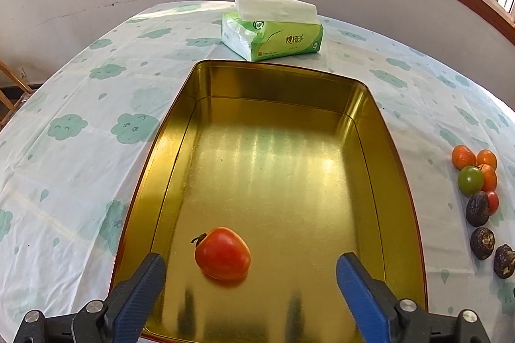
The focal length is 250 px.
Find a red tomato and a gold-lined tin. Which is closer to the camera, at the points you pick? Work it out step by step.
Red tomato: pixel (222, 259), depth ~ 13.9 cm
Gold-lined tin: pixel (285, 141), depth ~ 23.0 cm
Depths: 13.9 < 23.0
Answer: red tomato
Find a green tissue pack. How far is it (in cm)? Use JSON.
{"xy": [273, 32], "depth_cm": 28.5}
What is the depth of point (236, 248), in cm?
14.4
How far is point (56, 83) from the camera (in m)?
0.286
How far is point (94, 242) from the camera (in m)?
0.161
